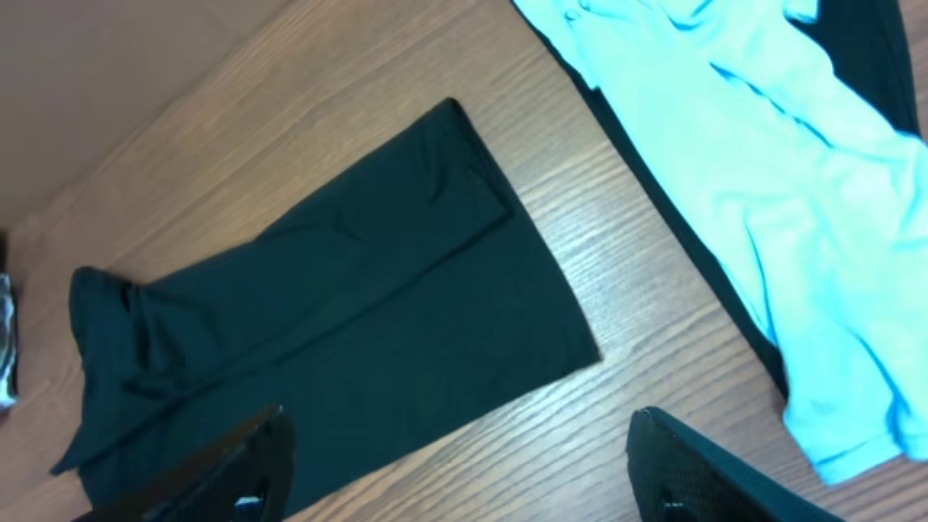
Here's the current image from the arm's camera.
Question: Quick one: depth of the black garment at pixel <382, 319>? I need it in mm. A rough figure will do.
Answer: 455

Question: Is the black garment at pixel <382, 319> positioned to the left or right of the gripper in this frame?
Answer: left

